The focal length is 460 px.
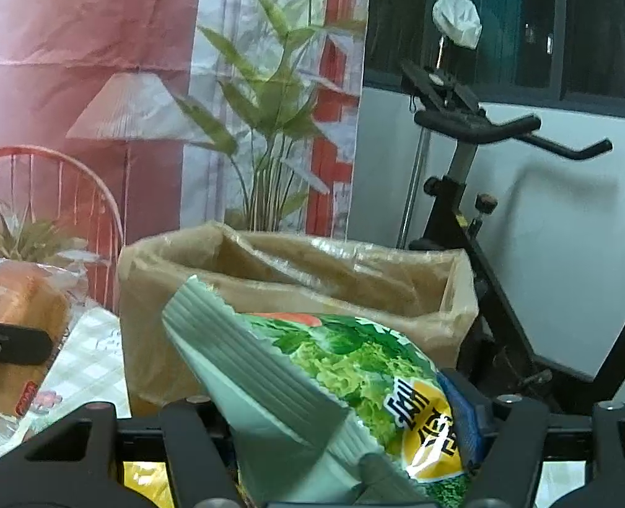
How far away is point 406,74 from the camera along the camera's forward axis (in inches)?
41.72

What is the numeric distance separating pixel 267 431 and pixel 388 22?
5.403 ft

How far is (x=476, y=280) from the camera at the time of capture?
1.042 metres

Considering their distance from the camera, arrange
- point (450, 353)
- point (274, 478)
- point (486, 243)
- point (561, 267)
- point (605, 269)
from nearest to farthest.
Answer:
point (274, 478) → point (450, 353) → point (605, 269) → point (561, 267) → point (486, 243)

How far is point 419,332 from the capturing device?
11.53 inches

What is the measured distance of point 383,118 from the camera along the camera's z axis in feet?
4.796

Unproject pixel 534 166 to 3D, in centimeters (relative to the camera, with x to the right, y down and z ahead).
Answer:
(61.4, -24.8, 116.9)

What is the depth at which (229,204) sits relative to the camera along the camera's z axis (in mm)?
893

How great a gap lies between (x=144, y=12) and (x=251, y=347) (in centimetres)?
79.6

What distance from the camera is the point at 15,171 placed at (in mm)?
661

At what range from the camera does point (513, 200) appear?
123.9cm

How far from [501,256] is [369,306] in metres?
0.927

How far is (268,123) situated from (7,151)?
49.8cm

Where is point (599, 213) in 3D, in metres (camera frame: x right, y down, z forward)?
(0.721, -0.107, 1.009)

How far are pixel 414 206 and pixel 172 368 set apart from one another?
1241mm

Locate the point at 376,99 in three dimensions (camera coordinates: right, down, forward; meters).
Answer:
(0.202, -0.504, 1.444)

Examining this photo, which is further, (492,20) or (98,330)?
(492,20)

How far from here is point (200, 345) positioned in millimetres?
104

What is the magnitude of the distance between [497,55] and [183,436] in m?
1.665

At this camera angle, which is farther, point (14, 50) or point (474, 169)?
point (474, 169)

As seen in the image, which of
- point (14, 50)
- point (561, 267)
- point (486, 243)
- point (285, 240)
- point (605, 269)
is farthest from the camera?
point (486, 243)

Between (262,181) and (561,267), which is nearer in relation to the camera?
(262,181)

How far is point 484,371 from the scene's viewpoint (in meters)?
1.046
